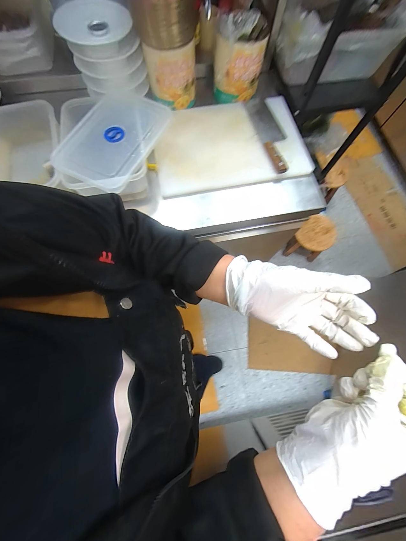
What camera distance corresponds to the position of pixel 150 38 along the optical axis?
534 millimetres

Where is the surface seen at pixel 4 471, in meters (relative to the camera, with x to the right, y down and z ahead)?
(-0.117, 0.119, 0.124)

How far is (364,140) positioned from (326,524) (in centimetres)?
225.2

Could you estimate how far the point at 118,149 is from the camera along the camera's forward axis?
0.528m

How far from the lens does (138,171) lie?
51.3 cm

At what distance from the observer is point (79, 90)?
73.0 centimetres

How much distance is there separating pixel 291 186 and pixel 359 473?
0.652 meters

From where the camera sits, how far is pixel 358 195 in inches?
60.64

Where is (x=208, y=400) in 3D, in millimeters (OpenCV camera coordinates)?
(31, 742, 1178)

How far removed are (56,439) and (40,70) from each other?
3.500 feet

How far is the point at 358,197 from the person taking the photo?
1.541 m

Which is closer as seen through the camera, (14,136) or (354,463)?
(354,463)

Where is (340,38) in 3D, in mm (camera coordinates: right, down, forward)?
(415, -702, 598)

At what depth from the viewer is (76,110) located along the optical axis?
0.600 m

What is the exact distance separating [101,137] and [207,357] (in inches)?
45.13

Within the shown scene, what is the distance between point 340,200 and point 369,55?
40.30 inches

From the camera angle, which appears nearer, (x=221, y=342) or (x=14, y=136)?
(x=14, y=136)

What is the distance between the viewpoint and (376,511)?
19.51 inches

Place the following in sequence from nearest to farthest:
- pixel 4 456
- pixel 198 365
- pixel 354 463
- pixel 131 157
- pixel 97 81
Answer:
1. pixel 4 456
2. pixel 354 463
3. pixel 131 157
4. pixel 97 81
5. pixel 198 365

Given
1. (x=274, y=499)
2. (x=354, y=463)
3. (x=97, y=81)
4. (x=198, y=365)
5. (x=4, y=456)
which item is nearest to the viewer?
(x=4, y=456)

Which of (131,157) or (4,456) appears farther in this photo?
(131,157)

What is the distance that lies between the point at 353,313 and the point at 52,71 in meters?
1.102

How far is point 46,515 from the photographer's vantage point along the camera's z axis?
12.5 centimetres
